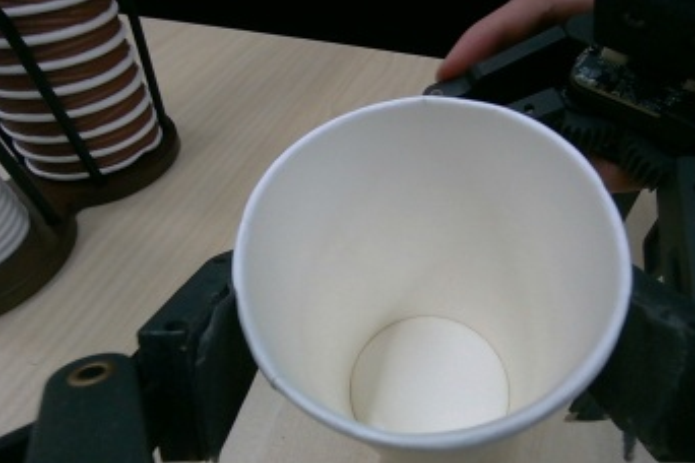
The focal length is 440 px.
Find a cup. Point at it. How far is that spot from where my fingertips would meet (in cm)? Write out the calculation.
Where the fingertips would meet: at (413, 271), depth ≈ 11.4 cm
Cup: at (423, 262), depth ≈ 12.2 cm
Forward = object depth − fingertip depth = 12.2 − 11.4 = 0.8 cm
Right of the fingertips ≈ 0.4 cm
Down from the fingertips ≈ -0.2 cm
Distance = √(forward² + right² + down²) = √(0.8² + 0.4² + (-0.2)²) = 0.9 cm
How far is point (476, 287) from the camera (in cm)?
12.1
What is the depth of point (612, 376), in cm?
7.6
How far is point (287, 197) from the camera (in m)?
0.09
